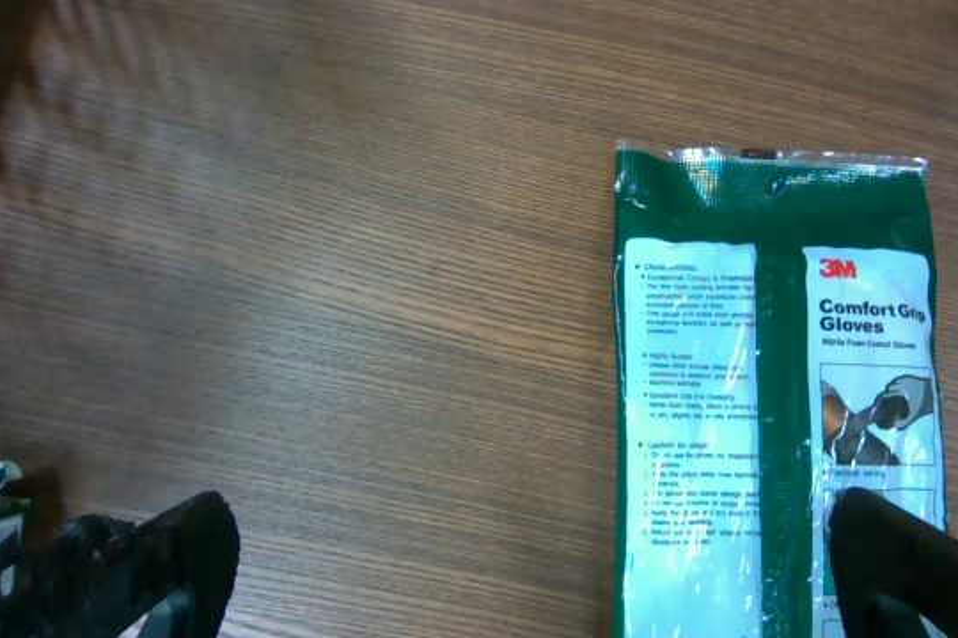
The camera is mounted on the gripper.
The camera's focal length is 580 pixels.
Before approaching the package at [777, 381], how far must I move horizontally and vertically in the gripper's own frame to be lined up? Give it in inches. right: 3.7 inches, down: 1.8 inches
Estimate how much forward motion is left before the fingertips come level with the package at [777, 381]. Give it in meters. 0.118 meters
